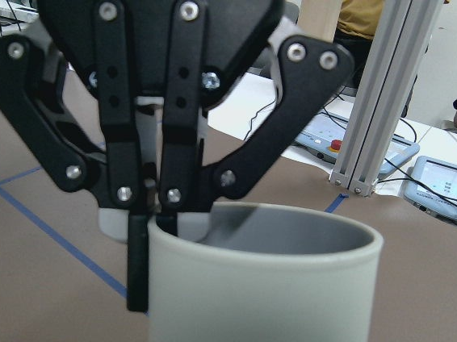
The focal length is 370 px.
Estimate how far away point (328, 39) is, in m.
1.19
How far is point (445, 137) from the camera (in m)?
1.07
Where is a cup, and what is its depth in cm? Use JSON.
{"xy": [260, 299], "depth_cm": 10.8}
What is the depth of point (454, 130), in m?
1.12
